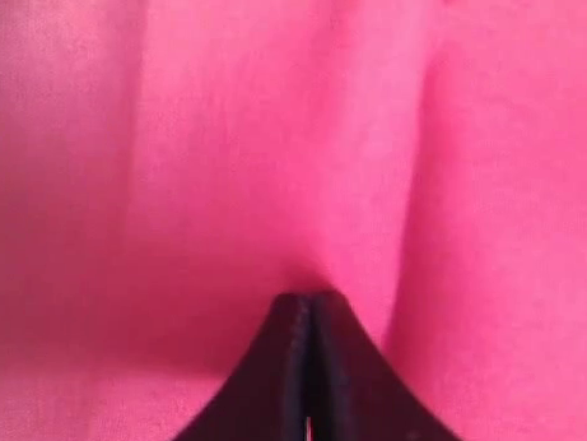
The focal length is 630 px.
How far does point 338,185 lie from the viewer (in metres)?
0.113

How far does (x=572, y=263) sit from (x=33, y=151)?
98 mm

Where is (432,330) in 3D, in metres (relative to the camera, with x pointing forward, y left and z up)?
(0.116, -0.025, -0.020)

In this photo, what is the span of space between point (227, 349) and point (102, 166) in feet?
0.132

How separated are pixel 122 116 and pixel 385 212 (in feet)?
0.166

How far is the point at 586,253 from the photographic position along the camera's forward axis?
0.112m

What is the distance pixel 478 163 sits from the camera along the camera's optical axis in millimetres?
111

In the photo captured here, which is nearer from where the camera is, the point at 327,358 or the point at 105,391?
the point at 327,358

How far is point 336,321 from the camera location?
0.105m

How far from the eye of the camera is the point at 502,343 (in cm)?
11.4

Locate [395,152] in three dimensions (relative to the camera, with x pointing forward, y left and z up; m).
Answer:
(0.113, -0.018, 0.012)

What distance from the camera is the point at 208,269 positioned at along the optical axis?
116 millimetres

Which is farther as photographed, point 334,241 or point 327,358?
point 334,241

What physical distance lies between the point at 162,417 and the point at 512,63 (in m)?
0.090

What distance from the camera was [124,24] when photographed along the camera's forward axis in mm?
110

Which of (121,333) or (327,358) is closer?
(327,358)

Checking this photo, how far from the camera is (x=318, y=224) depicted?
11.4cm

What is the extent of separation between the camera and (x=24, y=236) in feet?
0.380

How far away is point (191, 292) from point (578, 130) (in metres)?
0.075

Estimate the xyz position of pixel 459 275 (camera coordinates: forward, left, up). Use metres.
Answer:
(0.114, -0.030, -0.010)
